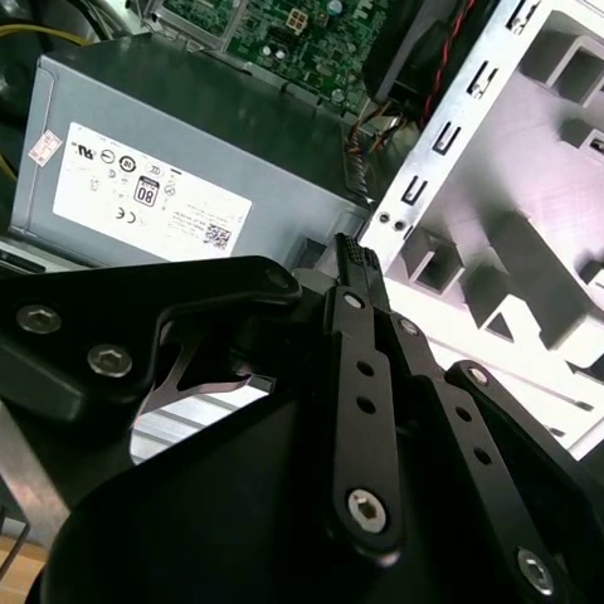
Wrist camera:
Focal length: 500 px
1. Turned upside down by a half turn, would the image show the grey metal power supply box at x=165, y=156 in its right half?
Yes.
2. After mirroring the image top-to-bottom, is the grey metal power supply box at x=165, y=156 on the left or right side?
Left.
